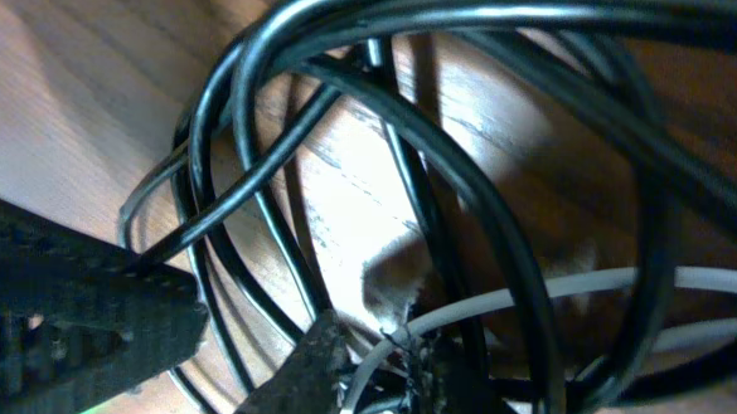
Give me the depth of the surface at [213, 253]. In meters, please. 0.126
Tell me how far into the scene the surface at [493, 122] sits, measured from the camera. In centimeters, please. 6.9
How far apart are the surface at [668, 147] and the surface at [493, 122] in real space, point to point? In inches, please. 1.0
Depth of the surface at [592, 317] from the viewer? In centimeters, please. 7.5
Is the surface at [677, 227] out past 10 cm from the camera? no
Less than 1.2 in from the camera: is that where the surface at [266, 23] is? no
